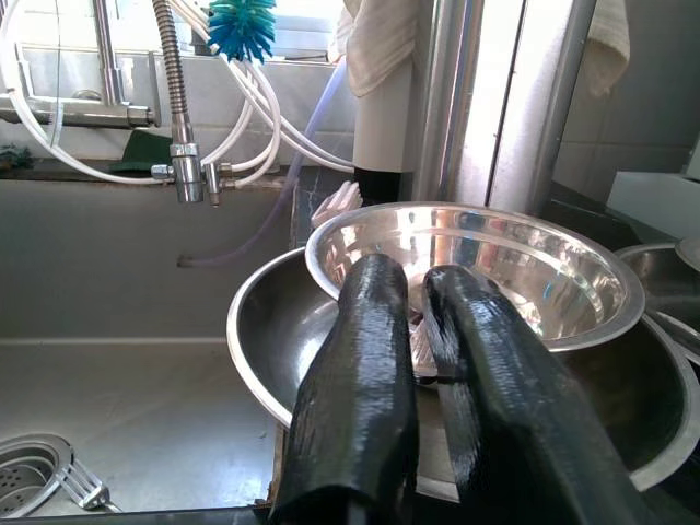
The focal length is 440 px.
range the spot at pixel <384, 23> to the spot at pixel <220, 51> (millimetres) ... 143
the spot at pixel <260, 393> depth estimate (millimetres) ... 156
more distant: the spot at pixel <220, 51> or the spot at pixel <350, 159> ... spot at pixel <350, 159>
